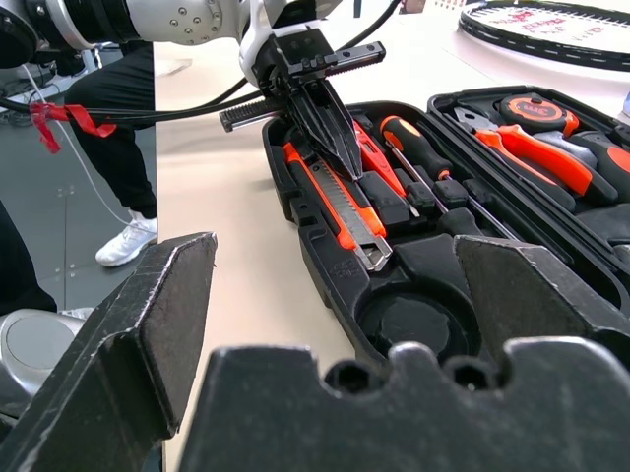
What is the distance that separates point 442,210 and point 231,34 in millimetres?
221

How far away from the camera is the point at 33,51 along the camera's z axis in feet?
0.916

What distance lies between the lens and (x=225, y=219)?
25.8cm

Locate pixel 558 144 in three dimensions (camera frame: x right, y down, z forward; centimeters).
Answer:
(18.7, -6.5, 29.1)

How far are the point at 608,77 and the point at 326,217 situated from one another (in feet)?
1.413

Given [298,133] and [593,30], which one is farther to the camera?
[593,30]

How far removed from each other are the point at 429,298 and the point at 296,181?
116mm

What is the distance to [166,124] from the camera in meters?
0.355

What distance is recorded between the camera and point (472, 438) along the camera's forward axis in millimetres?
39

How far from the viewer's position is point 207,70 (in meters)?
0.459

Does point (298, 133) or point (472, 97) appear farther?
point (472, 97)

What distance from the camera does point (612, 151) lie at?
0.279 metres

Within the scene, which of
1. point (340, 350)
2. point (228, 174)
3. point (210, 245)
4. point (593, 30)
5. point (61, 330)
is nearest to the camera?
point (210, 245)

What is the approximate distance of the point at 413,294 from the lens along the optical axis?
20.3 cm

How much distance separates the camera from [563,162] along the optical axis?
267 millimetres

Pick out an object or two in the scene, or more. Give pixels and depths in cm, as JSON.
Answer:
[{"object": "utility knife", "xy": [339, 202], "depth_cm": 24.4}]

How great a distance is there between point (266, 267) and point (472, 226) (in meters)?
0.122

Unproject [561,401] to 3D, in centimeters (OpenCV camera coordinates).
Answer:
(2.8, 1.9, 4.2)
